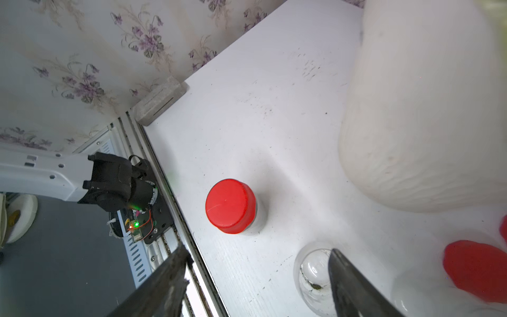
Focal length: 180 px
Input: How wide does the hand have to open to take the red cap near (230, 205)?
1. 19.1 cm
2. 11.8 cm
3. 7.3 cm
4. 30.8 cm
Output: 3. 7.3 cm
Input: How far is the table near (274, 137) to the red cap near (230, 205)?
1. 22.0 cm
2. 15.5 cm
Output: 1. 22.0 cm
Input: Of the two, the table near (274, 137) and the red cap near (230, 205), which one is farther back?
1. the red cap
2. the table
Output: 2. the table
